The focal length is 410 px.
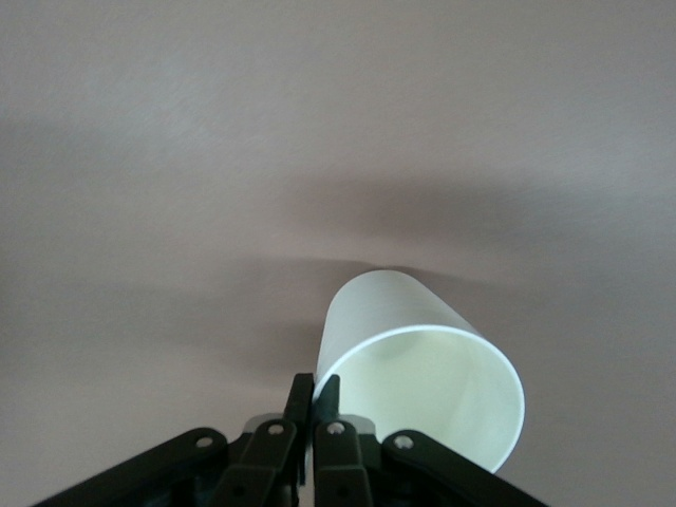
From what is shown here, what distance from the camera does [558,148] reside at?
0.22 metres

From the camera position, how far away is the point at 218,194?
220 millimetres

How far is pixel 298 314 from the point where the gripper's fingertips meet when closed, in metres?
0.08

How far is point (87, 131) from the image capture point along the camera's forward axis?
0.21 meters

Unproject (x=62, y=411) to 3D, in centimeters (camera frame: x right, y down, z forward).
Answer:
(-17.1, 9.4, 24.9)

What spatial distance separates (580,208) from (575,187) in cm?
1.2

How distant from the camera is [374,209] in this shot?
0.22 metres

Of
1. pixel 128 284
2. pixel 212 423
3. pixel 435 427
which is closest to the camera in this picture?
pixel 435 427

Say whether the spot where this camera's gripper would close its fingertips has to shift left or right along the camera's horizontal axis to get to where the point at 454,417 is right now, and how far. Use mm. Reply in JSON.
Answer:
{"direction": "right", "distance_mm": 57}

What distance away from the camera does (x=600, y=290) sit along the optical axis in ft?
0.77

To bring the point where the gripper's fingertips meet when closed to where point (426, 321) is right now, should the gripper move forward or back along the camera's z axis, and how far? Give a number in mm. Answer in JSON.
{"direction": "back", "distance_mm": 35}

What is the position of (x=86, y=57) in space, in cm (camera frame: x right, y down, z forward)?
(-12.8, -10.1, 20.3)

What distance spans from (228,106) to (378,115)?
0.253ft

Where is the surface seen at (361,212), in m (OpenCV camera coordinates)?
(0.011, -0.025, 0.223)

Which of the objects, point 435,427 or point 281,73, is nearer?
point 435,427

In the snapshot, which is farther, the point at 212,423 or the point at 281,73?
the point at 212,423

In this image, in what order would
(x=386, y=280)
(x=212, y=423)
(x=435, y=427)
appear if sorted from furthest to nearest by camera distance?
(x=212, y=423) → (x=386, y=280) → (x=435, y=427)

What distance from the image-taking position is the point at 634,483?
264 mm

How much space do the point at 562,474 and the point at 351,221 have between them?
21.5 centimetres

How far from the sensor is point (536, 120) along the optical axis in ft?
0.70

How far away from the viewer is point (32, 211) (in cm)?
22.0

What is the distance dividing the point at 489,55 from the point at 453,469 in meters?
0.19

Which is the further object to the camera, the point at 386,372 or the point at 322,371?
the point at 386,372

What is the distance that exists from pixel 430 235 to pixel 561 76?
0.341 feet

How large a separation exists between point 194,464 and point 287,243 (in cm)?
13.7

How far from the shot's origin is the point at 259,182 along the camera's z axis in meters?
0.22

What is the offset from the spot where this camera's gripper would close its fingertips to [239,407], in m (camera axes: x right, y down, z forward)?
(-0.052, 0.029, 0.085)
